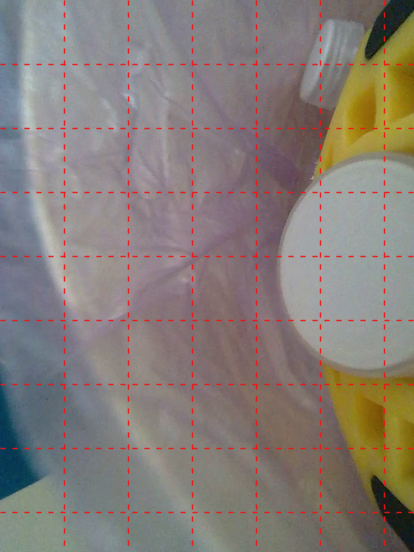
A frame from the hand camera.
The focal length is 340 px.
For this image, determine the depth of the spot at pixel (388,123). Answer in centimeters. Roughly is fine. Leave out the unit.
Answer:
6
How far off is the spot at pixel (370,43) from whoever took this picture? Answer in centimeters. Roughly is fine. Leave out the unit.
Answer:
6
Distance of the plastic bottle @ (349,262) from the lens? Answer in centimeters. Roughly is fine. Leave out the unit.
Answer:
5
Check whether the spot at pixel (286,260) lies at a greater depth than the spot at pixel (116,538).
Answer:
No
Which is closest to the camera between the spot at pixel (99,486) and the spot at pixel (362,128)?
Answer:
spot at pixel (362,128)
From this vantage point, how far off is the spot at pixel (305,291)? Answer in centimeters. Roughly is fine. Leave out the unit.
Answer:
6
